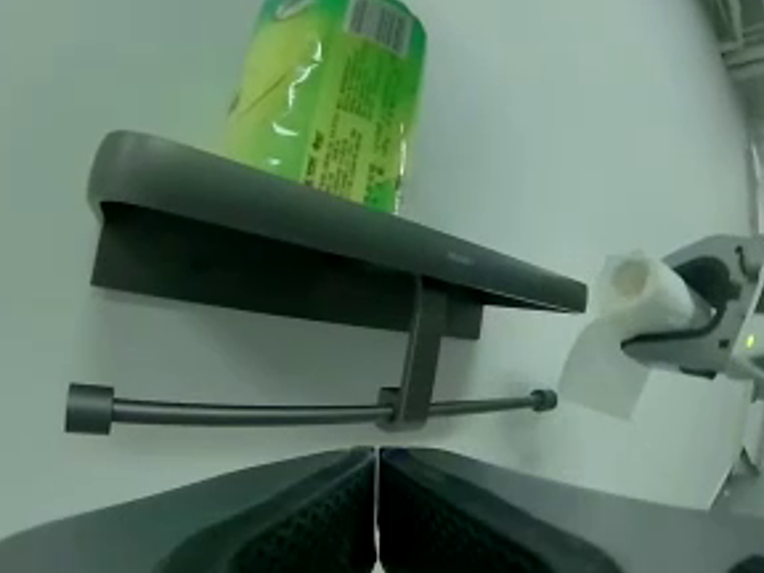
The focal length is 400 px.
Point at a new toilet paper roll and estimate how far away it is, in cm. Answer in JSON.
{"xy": [324, 94], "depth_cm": 14.9}
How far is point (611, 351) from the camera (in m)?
0.291
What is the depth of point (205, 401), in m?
0.203
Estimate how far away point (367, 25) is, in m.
0.156
